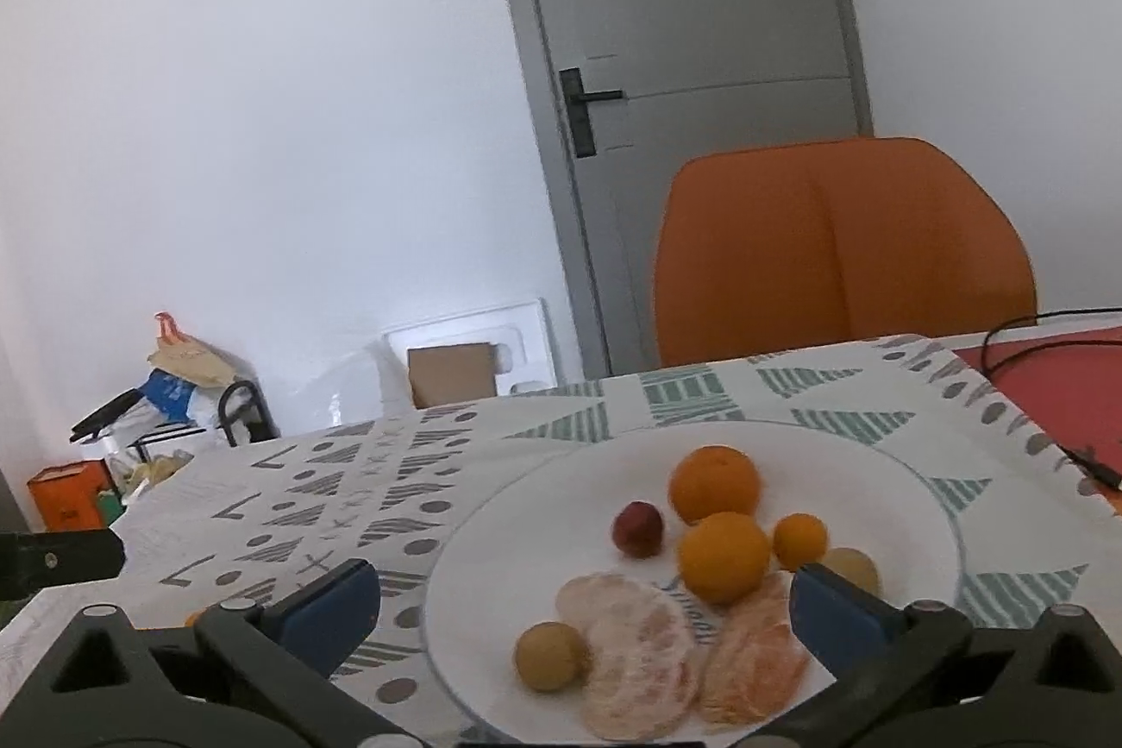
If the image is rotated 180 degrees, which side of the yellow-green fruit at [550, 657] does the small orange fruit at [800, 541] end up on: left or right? left
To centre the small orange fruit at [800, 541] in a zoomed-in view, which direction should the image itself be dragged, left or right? left
